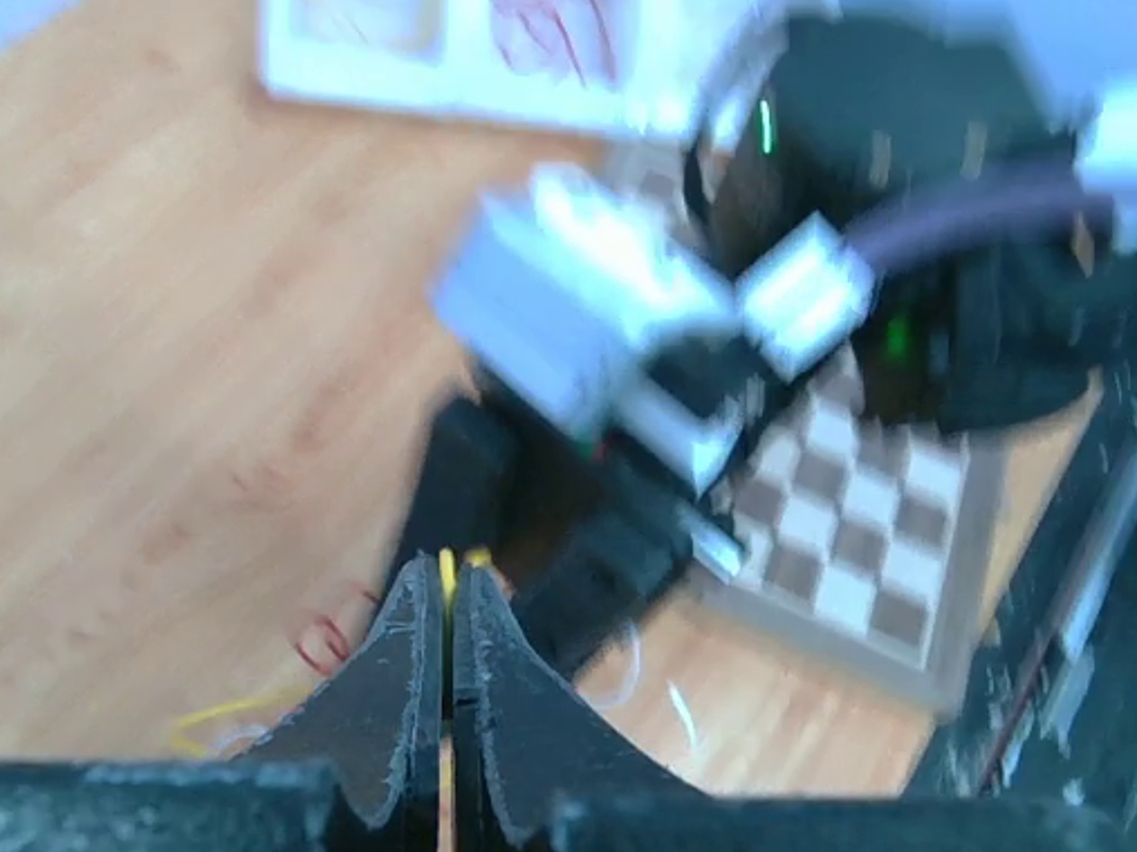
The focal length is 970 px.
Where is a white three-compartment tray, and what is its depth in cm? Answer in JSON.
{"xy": [548, 25], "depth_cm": 67.0}
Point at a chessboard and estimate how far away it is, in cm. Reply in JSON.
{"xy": [864, 501], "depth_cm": 53.4}
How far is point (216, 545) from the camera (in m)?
0.506
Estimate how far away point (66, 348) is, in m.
0.545
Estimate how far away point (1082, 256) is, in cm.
26.4
